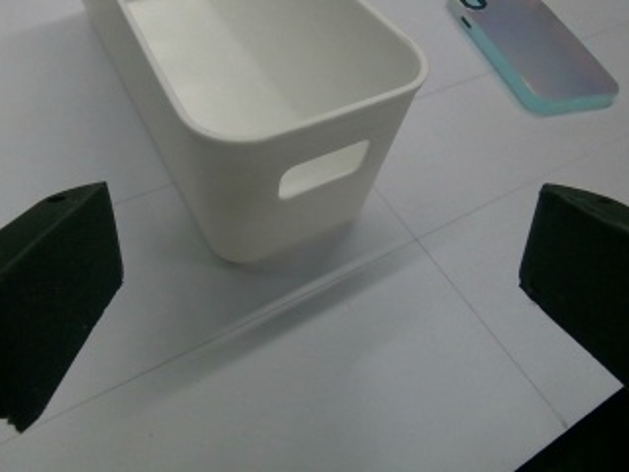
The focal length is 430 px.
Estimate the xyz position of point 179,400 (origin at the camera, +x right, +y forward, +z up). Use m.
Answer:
(-0.057, 0.176, -0.069)

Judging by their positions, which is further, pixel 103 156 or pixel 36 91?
pixel 36 91

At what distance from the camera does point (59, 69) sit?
0.907 ft

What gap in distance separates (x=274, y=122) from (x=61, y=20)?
0.617ft

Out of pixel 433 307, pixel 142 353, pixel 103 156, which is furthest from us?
pixel 103 156

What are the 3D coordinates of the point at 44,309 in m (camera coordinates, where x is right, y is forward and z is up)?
(-0.042, 0.065, -0.012)

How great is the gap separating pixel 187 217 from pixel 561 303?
7.18 inches

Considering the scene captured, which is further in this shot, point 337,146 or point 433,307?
point 433,307

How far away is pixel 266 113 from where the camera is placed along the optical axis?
0.27 meters

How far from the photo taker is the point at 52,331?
0.07 m

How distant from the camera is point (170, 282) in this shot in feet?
0.67

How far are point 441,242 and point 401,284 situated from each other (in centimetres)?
3.6

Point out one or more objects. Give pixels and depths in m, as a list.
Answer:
- white bin (270, 148): 0.140 m

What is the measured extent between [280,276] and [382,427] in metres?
0.08

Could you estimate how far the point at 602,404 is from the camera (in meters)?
0.20

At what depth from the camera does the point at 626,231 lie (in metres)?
0.07

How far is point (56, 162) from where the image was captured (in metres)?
0.23

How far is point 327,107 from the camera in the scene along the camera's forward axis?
0.24 m
